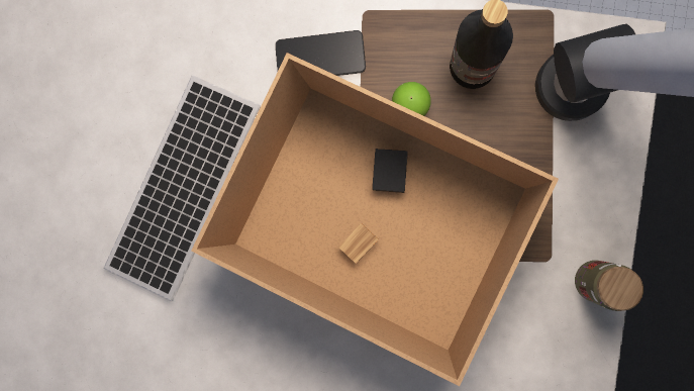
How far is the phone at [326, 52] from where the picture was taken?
I'd say 46.1 inches.
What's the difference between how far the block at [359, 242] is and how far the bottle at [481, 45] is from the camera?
The block at [359, 242] sits 7.7 inches further back.
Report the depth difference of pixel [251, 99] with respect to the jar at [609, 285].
Pixel [251, 99] is farther by 7.8 inches.
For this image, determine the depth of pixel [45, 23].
It's roughly 48.3 inches from the lens.
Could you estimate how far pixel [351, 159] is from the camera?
Pixel [351, 159] sits about 45.9 inches away.
